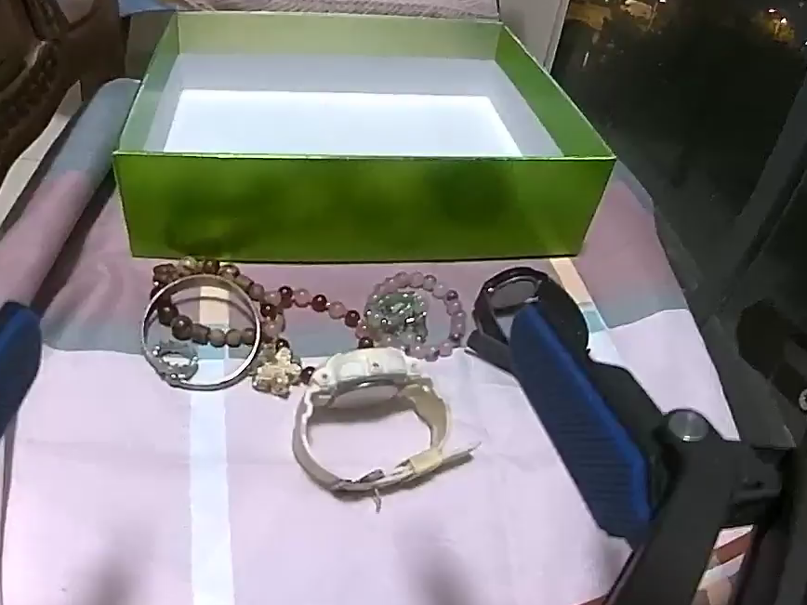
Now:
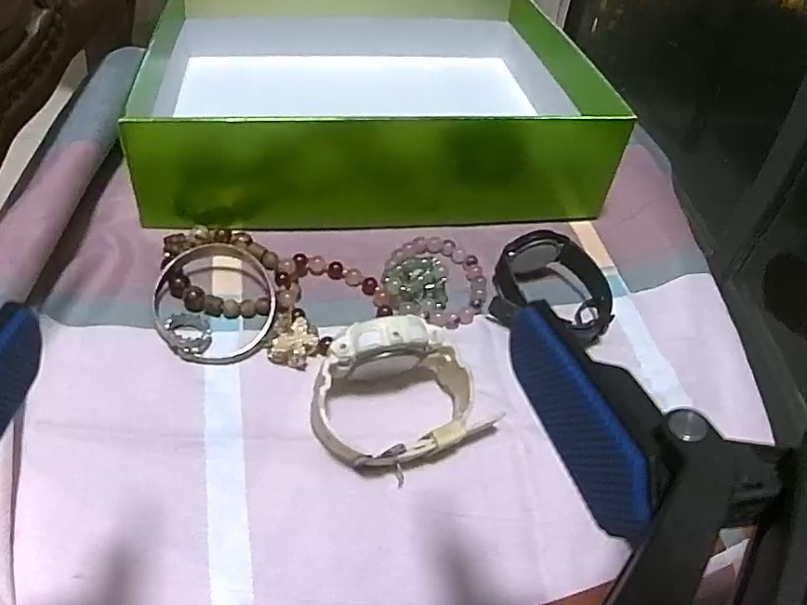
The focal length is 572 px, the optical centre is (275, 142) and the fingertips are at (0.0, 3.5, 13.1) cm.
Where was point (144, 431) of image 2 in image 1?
[131, 453]
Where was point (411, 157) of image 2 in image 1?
[395, 194]
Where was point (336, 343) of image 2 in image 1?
[318, 373]
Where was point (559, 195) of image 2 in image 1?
[539, 233]
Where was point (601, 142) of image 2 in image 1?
[582, 182]
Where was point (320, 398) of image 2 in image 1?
[302, 425]
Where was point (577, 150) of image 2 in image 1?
[558, 189]
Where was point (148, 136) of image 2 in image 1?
[140, 169]
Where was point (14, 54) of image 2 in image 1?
[13, 83]
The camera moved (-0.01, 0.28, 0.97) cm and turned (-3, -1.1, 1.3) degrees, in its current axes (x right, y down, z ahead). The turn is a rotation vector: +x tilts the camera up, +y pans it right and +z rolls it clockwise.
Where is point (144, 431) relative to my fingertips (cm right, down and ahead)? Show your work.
Match in image 1: (131, 453)
Lens distortion: too large to triangulate
Depth by eye ≈ 20.8 cm
Right of the camera ≈ -5.4 cm
Down from the camera ≈ 11.8 cm
From the fingertips = (right, down, depth) - fingertips = (-5.4, 11.8, 20.8) - (0.0, 3.5, 13.1) = (-5.4, 8.3, 7.7) cm
Between the fingers? no
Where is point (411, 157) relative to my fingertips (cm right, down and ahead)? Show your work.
Match in image 1: (395, 194)
Lens distortion: small
Corrected for the turn = (395, 194) rotated by (3, 1.1, -1.3) degrees = (407, 161)
Shift in x = 407 - 411 = -4 px, too small to triangulate
Depth by eye ≈ 27.9 cm
Right of the camera ≈ 6.8 cm
Down from the camera ≈ 0.7 cm
From the fingertips = (right, down, depth) - fingertips = (6.8, 0.7, 27.9) - (0.0, 3.5, 13.1) = (6.8, -2.8, 14.8) cm
Between the fingers? no
